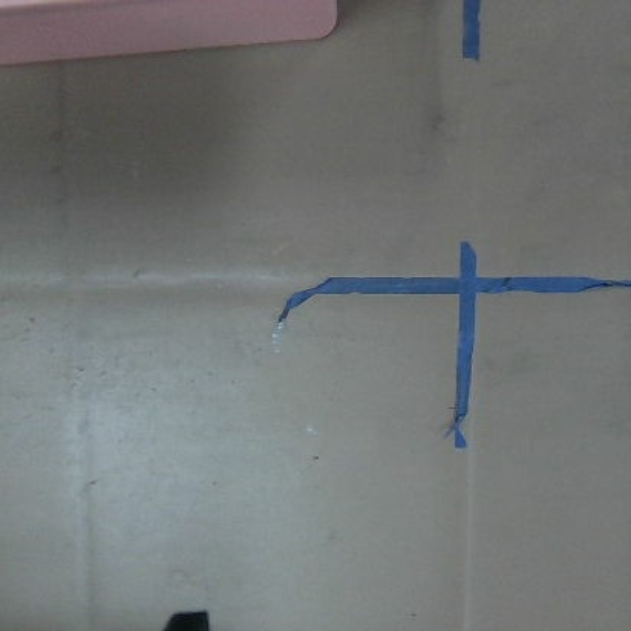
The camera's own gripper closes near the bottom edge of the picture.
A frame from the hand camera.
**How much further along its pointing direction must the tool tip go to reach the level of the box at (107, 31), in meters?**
0.242 m

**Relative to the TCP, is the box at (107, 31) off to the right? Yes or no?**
no

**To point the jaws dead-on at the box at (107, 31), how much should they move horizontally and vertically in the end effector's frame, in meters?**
left: 0.155 m, up: 0.215 m

